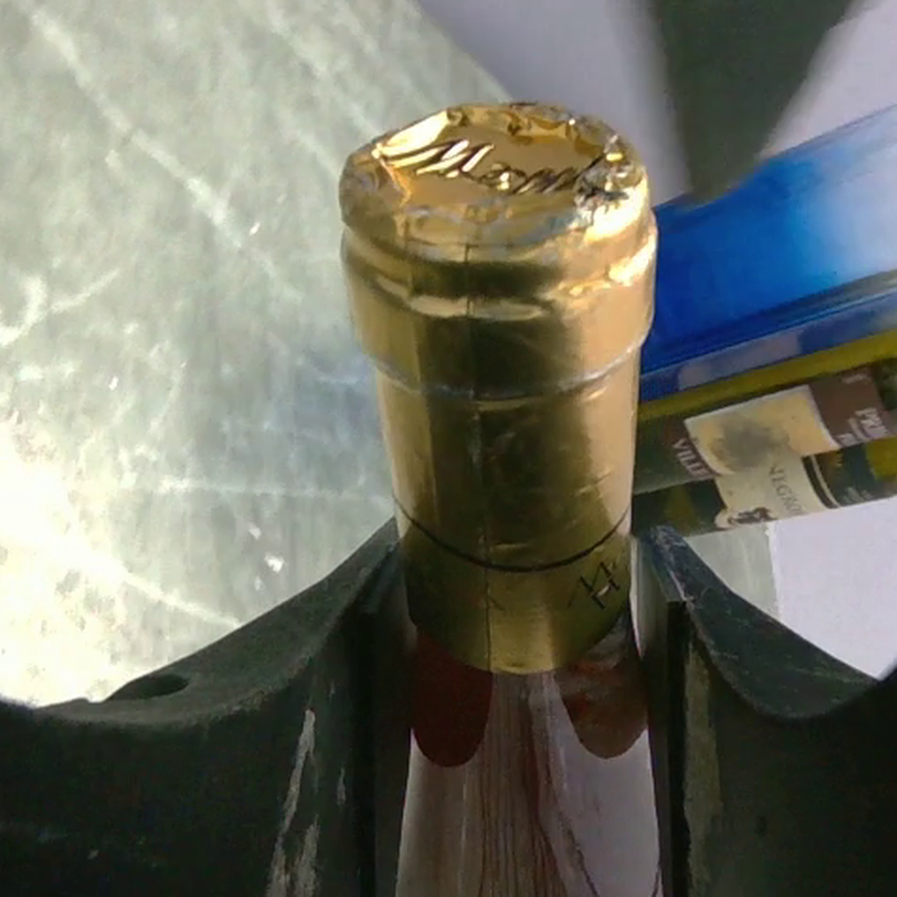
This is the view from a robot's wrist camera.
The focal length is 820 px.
The span of the gold foil from edge to edge is 2.5 centimeters.
The camera depth at the gold foil is 6.6 centimeters.
The longest visible dimension of the gold foil is 6.7 centimeters.
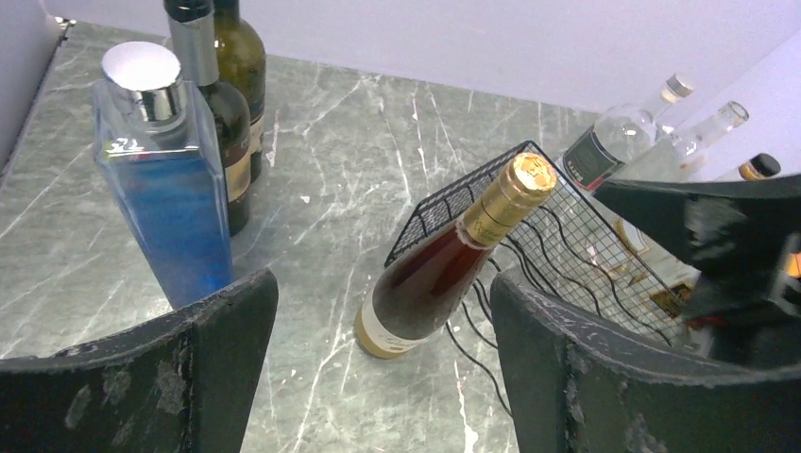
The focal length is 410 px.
The camera depth at the gold foil at (519,191) is 22.0 centimeters.
